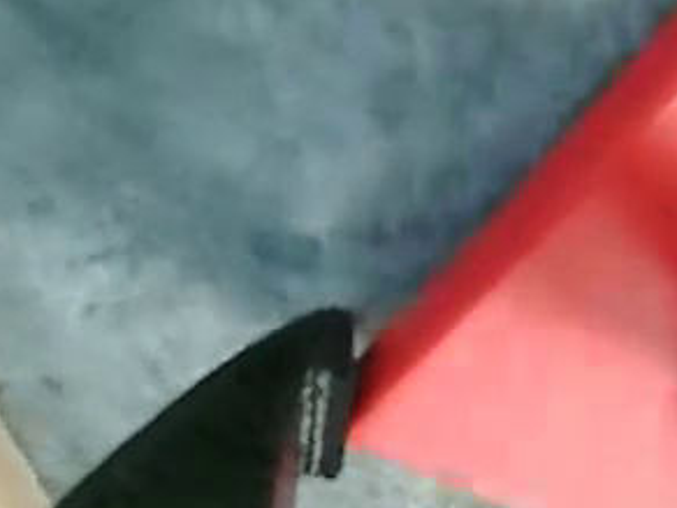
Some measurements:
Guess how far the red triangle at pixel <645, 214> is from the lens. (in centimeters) 10.0 cm
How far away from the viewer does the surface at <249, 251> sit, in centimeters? 12.2 cm
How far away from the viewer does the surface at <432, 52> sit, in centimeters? 10.3 cm
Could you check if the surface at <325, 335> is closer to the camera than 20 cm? Yes
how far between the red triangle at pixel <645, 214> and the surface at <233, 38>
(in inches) 1.8 in
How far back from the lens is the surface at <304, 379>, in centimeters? 10.8 cm
